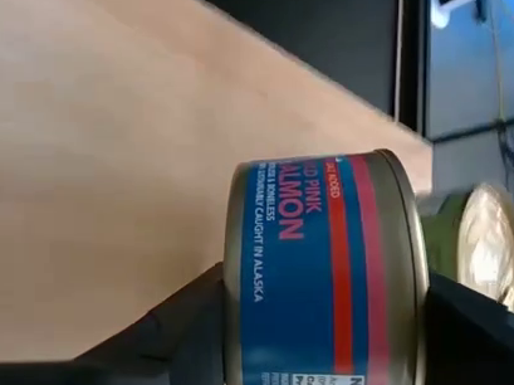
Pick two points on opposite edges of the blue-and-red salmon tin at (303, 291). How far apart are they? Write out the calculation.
True size ~ 4.2 cm
Endpoints: (226, 291), (426, 291)
Apparent size = 426 - 226 = 200 px
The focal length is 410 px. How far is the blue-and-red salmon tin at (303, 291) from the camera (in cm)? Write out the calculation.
Depth = focal length * true size / apparent size = 410 * 4.2 / 200 = 8.6 cm
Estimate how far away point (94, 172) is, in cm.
14.4
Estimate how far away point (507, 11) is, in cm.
293.8
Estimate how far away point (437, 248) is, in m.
0.183
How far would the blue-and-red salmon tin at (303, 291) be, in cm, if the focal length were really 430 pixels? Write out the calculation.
Depth = focal length * true size / apparent size = 430 * 4.2 / 200 = 9.0 cm
